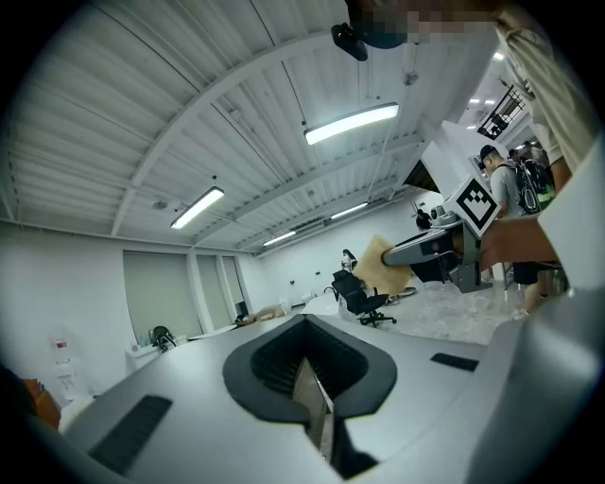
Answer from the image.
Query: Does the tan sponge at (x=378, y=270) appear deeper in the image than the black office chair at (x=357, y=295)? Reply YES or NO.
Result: NO.
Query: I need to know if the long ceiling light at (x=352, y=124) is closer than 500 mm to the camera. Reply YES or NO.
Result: NO.
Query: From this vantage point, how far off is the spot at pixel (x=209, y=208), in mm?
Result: About 2401 mm.
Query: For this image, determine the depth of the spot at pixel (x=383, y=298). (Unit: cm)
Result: About 198.5 cm.
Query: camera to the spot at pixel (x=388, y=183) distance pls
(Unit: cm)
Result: About 340.7 cm.
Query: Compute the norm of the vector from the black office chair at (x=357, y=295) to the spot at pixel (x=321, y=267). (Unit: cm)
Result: About 255.6 cm.
